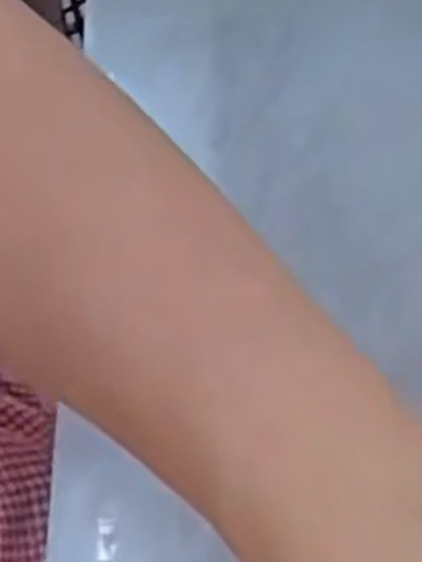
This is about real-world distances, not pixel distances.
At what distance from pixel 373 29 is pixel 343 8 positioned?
1.6 cm

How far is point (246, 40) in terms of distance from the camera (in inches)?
16.62

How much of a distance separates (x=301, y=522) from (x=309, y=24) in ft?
0.827

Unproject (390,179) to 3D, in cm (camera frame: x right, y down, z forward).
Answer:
(7.0, -4.0, 40.2)

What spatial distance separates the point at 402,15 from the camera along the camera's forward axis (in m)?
0.419

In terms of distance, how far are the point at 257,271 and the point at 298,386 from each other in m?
0.029

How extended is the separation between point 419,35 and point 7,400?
0.737 feet

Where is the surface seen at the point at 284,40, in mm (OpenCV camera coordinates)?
(30, -99, 422)

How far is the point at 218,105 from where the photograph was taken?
1.370 ft

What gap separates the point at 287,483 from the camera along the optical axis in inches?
8.92

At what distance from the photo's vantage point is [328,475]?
0.740ft

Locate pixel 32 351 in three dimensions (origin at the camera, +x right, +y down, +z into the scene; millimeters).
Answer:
(-42, 16, 251)

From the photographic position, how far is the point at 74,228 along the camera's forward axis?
0.235 m

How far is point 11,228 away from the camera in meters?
0.237

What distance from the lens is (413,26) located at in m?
0.417

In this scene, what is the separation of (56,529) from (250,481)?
0.147 metres

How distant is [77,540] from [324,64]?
204 millimetres

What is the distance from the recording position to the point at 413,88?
409mm
